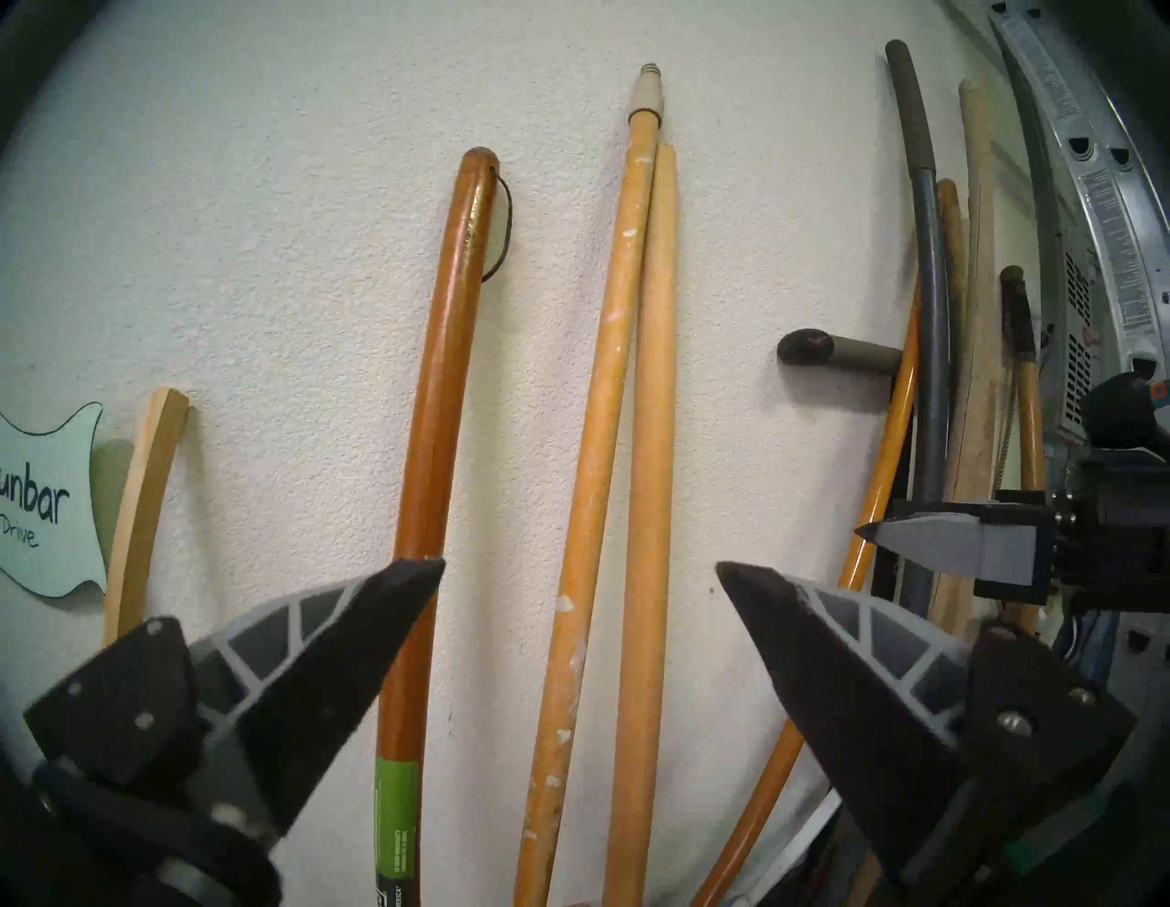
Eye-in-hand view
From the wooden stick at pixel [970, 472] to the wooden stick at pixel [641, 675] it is 40 cm.
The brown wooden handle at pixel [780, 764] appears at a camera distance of 35 cm.
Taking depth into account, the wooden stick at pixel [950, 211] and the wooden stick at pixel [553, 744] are 76 cm apart.
